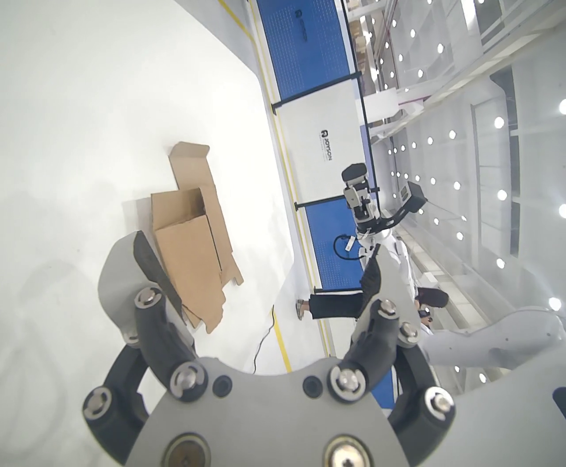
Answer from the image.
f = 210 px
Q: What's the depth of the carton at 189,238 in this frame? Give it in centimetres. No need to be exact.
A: 24 centimetres or so.
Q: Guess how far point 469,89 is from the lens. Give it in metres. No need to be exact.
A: It's about 4.04 metres away.
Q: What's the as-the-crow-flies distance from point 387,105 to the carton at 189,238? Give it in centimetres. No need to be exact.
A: Close to 613 centimetres.
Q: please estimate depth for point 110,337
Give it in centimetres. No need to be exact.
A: Estimated at 17 centimetres.
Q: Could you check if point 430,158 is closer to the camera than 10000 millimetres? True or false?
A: true
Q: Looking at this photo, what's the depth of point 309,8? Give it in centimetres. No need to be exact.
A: It's about 234 centimetres away.
